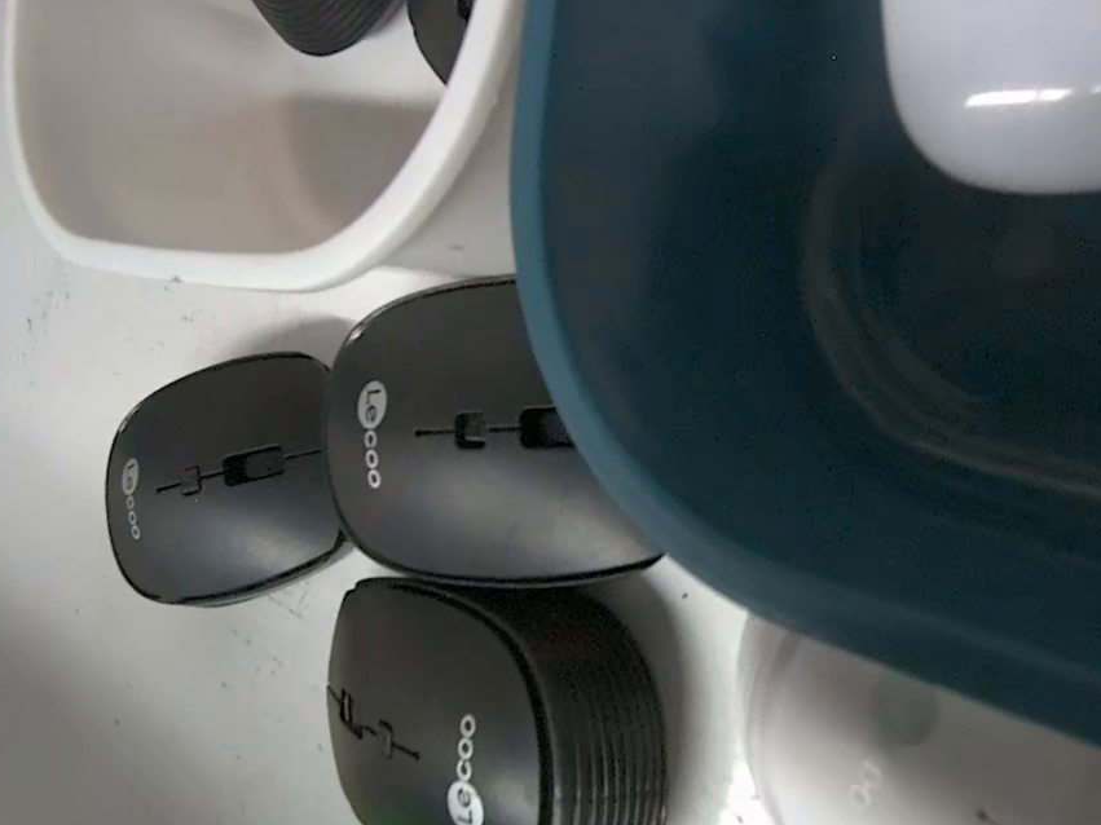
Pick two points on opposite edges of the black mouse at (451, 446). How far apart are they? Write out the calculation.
Actual size ≈ 6.2 cm
Opposite edges: (378, 310), (526, 583)
Apparent size = √((526 - 378)² + (583 - 310)²) = 311 px
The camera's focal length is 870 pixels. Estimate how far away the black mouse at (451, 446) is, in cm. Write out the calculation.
Distance from the camera = focal length × actual size / apparent size = 870 × 6.2 / 311 = 17.3 cm
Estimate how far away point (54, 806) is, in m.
0.330
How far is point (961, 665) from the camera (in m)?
0.079
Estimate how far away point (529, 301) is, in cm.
10.7
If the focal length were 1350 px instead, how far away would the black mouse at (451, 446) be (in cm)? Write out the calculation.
Distance from the camera = focal length × actual size / apparent size = 1350 × 6.2 / 311 = 26.9 cm
